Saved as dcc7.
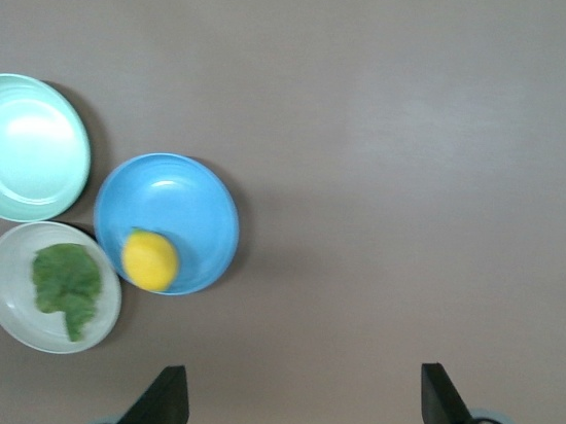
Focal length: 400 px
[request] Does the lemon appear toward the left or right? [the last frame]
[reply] left
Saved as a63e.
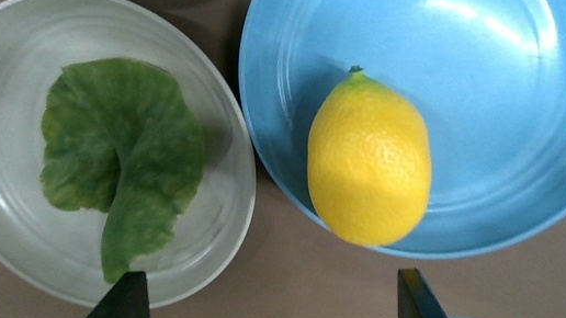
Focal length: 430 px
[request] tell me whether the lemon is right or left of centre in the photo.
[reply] right
